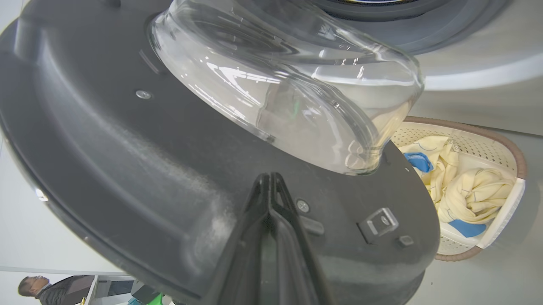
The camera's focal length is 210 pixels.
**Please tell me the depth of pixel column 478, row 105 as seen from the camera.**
about 29.5 cm

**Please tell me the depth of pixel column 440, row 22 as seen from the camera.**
about 23.8 cm

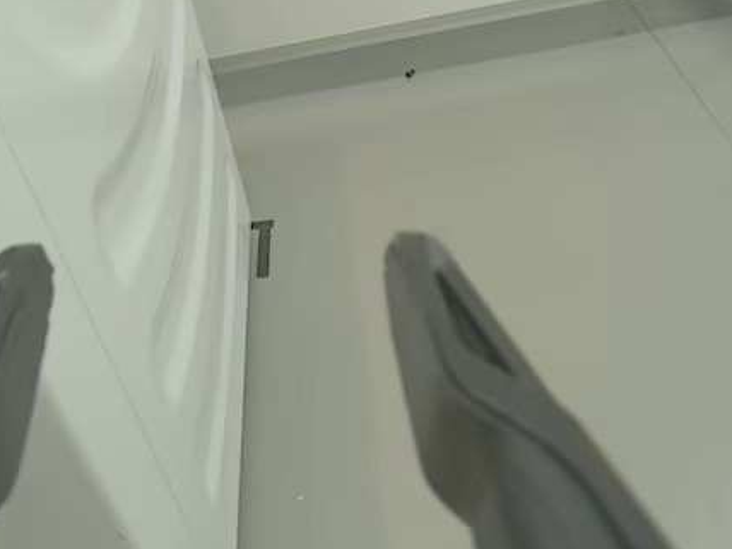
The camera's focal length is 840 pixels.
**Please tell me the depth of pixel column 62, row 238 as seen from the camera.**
about 32.7 cm

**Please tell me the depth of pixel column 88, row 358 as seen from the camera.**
about 34.3 cm

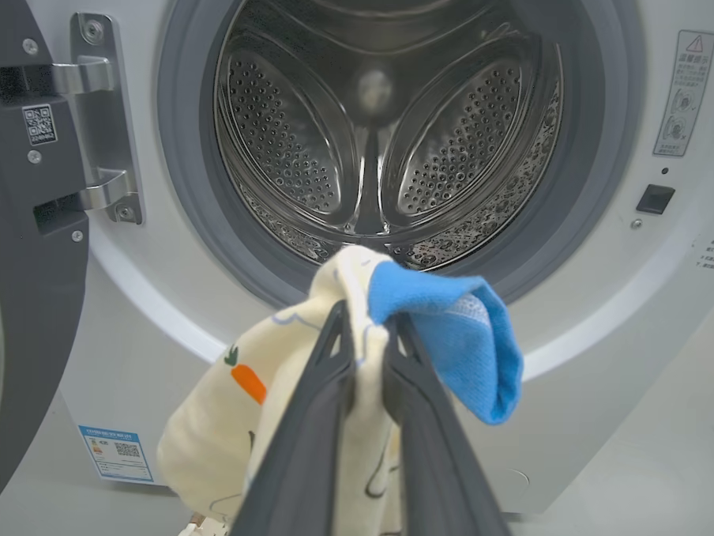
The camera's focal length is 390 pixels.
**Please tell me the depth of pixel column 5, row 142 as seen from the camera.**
about 19.0 cm

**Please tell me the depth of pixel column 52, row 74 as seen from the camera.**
about 20.8 cm

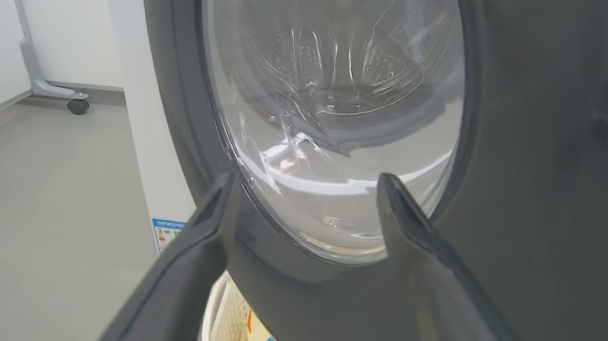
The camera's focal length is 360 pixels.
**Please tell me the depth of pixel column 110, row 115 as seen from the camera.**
about 118.2 cm

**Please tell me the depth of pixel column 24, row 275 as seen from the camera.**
about 66.1 cm

